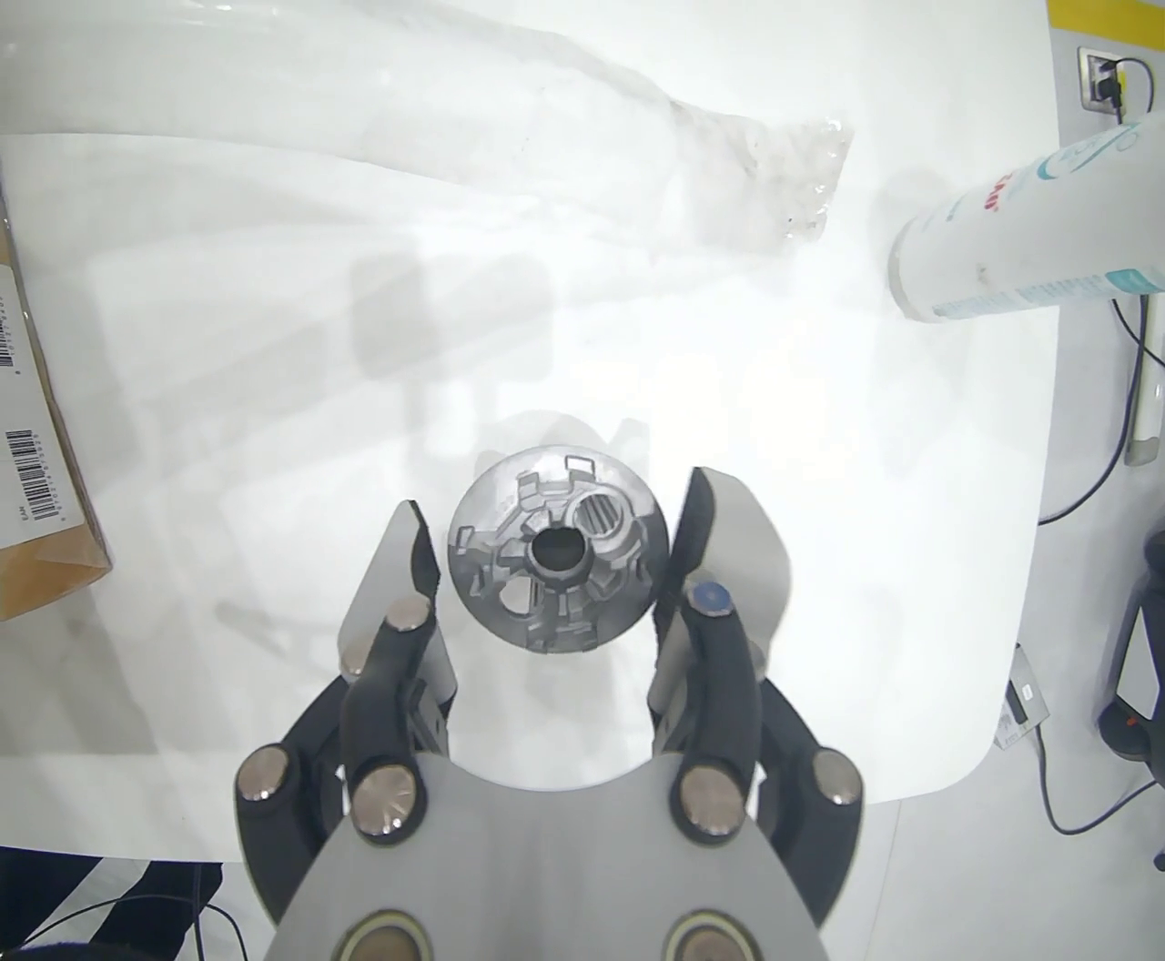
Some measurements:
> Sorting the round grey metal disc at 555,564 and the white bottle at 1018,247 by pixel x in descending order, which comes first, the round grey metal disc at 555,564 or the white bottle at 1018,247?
The white bottle
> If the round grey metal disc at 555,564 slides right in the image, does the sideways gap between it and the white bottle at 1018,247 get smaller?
Yes
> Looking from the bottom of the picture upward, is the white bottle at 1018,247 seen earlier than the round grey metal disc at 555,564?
No
